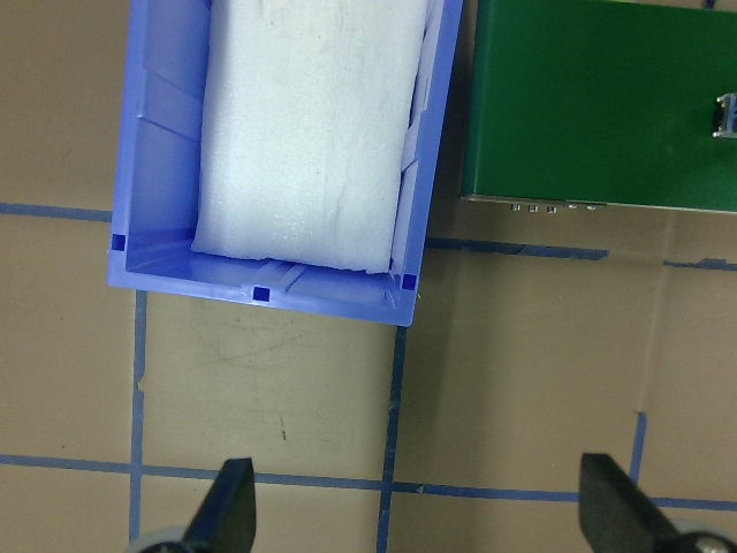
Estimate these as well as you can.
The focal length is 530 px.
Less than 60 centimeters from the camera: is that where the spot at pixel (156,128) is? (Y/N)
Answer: Y
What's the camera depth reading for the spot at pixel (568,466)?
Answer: The camera is 51.0 centimeters from the spot at pixel (568,466).
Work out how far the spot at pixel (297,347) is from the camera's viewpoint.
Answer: Roughly 48.7 centimeters from the viewpoint.
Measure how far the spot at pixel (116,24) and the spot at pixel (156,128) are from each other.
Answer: It's about 15.7 centimeters.
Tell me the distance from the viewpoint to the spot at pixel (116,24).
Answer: I'd estimate 44.6 centimeters.
